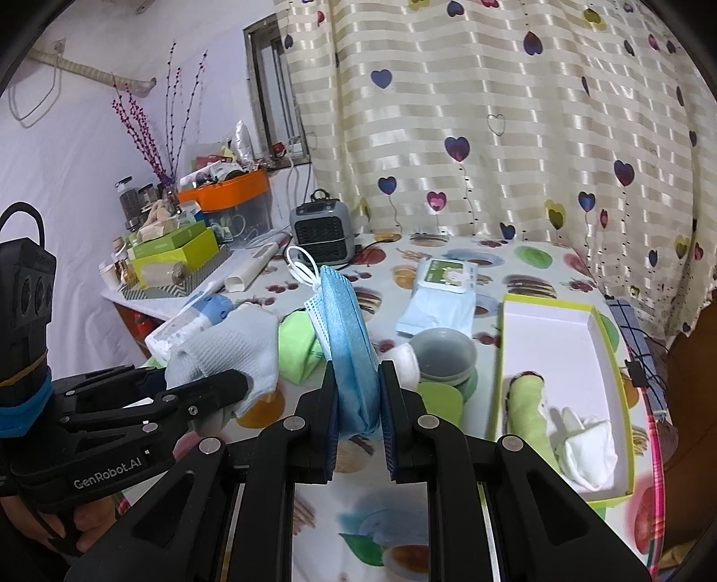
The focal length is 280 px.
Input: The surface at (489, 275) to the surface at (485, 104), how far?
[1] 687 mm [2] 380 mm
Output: [2] 380 mm
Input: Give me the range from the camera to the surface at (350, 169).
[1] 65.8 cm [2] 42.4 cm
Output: [1] 65.8 cm
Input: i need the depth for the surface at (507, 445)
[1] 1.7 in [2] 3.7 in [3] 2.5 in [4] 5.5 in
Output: [3] 2.5 in
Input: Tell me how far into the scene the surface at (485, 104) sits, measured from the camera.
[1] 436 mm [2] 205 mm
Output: [1] 436 mm
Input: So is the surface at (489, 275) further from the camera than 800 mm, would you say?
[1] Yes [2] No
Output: [2] No
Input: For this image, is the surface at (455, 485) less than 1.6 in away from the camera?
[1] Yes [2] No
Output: [2] No
